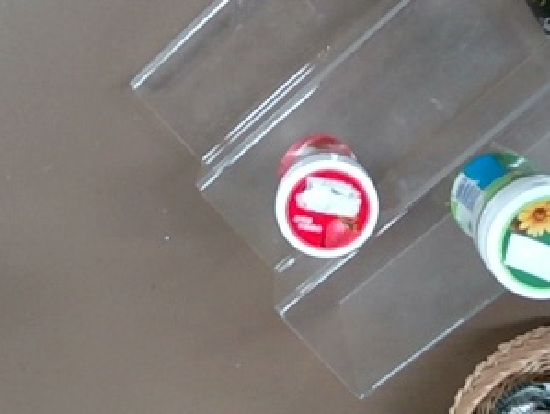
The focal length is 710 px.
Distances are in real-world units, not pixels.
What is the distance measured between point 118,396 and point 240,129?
0.824 ft

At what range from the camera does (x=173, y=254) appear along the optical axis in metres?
0.565

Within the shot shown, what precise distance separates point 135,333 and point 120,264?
62mm

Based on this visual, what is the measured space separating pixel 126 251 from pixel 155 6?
0.190 meters

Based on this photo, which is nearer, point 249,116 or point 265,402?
point 249,116

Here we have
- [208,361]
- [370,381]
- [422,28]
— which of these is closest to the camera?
[370,381]

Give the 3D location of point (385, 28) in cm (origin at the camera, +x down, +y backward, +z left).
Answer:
(-13.0, -51.6, -8.0)

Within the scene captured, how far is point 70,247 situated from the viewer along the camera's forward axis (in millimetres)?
564

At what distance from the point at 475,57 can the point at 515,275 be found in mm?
246

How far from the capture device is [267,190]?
550 mm

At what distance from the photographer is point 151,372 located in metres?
0.593

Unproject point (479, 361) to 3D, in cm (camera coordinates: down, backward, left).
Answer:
(12.8, -58.7, -16.9)

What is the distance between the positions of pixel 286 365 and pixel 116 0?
31.7 centimetres

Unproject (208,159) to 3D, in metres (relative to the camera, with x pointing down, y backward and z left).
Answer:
(-0.036, -0.543, 0.051)

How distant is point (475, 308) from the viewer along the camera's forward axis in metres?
0.429

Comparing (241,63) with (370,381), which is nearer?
(370,381)

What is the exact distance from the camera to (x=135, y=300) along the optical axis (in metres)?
0.575

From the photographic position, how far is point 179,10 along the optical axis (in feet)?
1.689

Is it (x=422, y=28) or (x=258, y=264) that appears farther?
(x=258, y=264)

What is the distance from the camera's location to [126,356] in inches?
23.17

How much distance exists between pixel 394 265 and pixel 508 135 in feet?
0.438

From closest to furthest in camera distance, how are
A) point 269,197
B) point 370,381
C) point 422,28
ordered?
point 370,381 → point 422,28 → point 269,197

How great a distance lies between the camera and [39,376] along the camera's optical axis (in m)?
0.595
